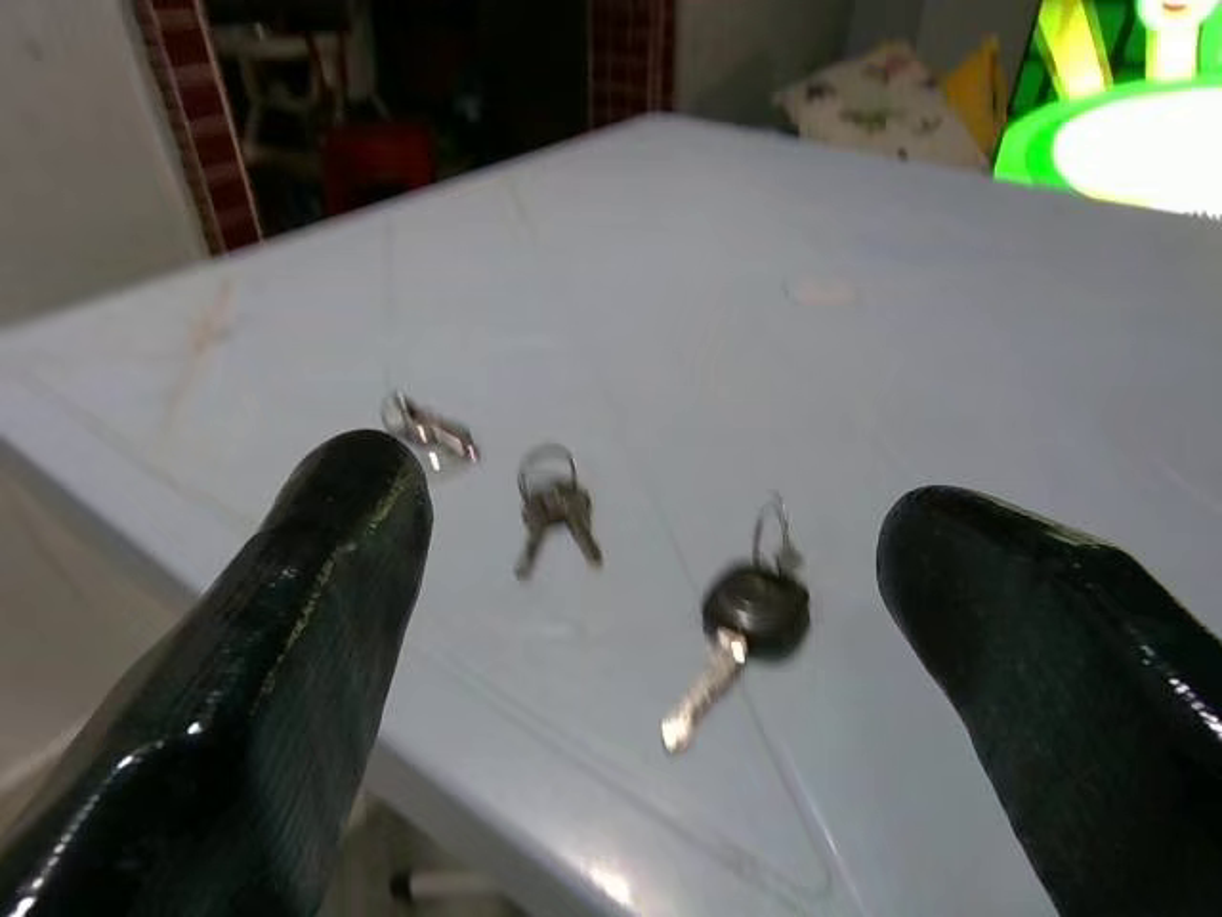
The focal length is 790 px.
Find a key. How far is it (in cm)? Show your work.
Pixel: (757, 606)
Edges: (704, 611), (773, 658)
Span in the image = sqrt((773 - 704)**2 + (658 - 611)**2) = 83 px
Actual span ~ 2.9 cm
Depth = focal length * actual span / span in the image = 790 * 2.9 / 83 = 27.6 cm
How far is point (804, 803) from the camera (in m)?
0.23
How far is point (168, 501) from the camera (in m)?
0.34
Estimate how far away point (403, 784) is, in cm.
25.2
